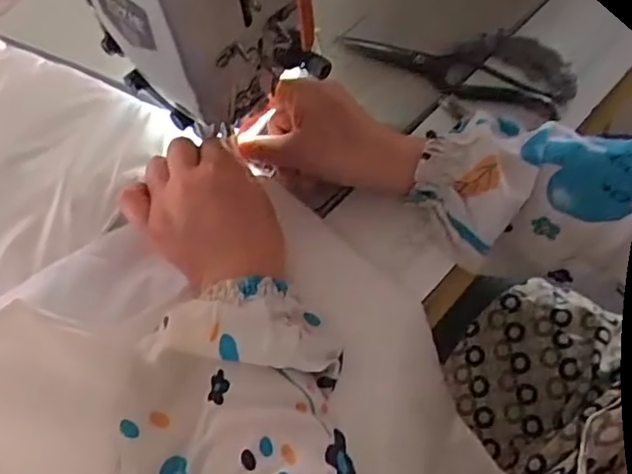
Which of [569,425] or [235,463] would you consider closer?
[235,463]

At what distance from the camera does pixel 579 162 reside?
1.329ft

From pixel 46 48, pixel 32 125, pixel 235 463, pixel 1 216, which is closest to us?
pixel 235 463

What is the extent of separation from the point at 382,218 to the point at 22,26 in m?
0.393

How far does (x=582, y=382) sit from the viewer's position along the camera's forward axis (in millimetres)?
537

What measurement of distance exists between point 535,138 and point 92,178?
324 mm

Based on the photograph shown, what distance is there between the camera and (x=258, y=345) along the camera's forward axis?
35.0 centimetres

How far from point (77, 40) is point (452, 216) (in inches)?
14.01

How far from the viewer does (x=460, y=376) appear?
0.585 metres

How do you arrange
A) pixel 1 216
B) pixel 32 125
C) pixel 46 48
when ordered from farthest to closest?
pixel 46 48
pixel 32 125
pixel 1 216

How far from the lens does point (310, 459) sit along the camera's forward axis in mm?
332

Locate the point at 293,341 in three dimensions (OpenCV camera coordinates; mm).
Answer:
(-14, 63, 361)

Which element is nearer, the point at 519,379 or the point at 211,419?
the point at 211,419

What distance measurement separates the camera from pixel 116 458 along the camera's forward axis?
1.134 feet

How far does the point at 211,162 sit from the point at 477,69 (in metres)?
0.271

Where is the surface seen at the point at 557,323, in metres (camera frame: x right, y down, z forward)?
(0.229, 0.082, 0.573)

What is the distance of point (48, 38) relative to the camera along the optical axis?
1.782 feet

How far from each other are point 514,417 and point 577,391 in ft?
0.211

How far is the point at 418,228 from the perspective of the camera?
444 millimetres

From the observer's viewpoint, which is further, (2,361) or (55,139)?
(55,139)

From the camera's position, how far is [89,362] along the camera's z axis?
0.365 metres

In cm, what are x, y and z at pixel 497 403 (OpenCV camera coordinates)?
(17.4, 16.0, 57.8)

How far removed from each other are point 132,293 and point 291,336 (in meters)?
0.130
